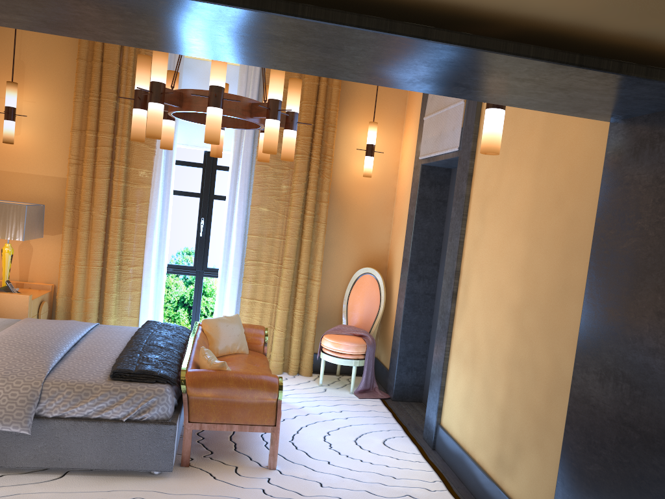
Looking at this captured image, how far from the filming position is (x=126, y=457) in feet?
10.7

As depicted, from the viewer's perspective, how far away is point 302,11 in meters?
1.47

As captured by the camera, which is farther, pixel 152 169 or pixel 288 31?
pixel 152 169

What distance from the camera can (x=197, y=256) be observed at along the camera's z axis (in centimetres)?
587

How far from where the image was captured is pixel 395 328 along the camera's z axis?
5.38m

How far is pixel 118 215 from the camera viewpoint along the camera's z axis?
528cm

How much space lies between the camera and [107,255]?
5352 millimetres

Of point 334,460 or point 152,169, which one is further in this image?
point 152,169

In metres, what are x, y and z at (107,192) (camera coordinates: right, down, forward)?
(-2.06, -0.63, 5.26)

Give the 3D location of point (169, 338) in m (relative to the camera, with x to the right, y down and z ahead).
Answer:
(-1.19, 0.56, 4.18)

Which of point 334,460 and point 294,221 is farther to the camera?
point 294,221

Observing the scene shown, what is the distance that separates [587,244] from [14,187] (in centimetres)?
491

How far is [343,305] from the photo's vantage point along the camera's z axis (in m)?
5.83

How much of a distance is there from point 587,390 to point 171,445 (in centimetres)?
226

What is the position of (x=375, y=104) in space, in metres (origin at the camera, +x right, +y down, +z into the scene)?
(0.41, -1.53, 5.60)

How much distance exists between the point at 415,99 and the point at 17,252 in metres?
4.03

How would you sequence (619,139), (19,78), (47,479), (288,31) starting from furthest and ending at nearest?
1. (19,78)
2. (47,479)
3. (619,139)
4. (288,31)

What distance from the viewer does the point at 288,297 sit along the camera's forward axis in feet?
18.4

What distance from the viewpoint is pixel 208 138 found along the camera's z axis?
3.23 metres

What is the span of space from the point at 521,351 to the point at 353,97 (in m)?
3.43

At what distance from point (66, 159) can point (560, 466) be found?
192 inches

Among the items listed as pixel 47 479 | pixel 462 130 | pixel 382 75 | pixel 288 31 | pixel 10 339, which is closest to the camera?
pixel 288 31

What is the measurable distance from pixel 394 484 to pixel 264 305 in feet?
8.30
